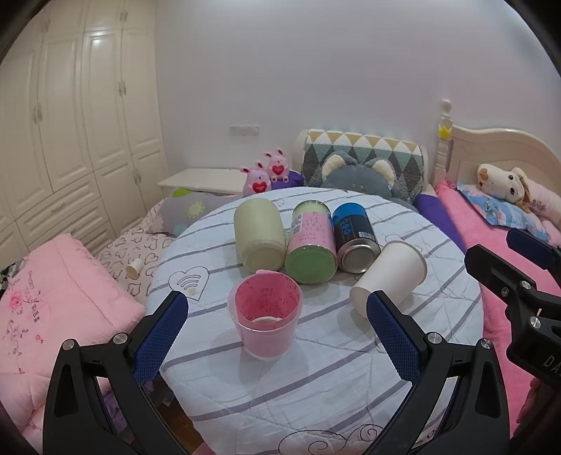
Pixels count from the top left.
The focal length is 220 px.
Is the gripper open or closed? The gripper is open, with its black fingers spread apart.
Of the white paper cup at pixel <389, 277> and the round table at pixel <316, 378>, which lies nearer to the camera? The round table
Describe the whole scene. A white table with grey stripes stands in a bedroom, holding a pink cup, three upright cans or can-like containers and a pale cylinder lying on its side. Around it are pink bedding, pillows and stuffed toys, with tall white wardrobes on the left. Black gripper fingers reach in from the bottom and right of the view.
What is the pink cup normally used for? It is normally used for holding drinks.
